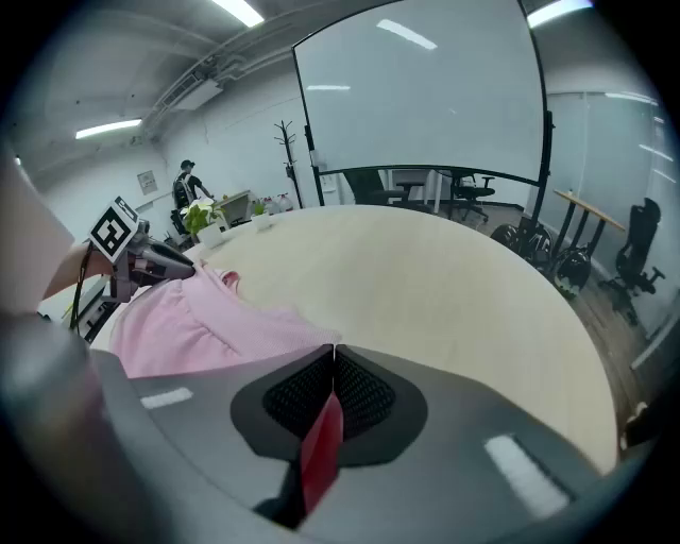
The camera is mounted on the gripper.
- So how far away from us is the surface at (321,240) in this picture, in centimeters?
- Maybe 32.8 cm.
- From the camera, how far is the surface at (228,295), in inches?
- I'd estimate 8.0 in.
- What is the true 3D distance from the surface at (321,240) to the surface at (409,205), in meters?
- Close to 1.184 m.
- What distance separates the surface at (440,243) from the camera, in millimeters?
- 254 mm, roughly.
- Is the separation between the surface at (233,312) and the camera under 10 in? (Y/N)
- Y.
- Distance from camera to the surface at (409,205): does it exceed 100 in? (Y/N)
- N.
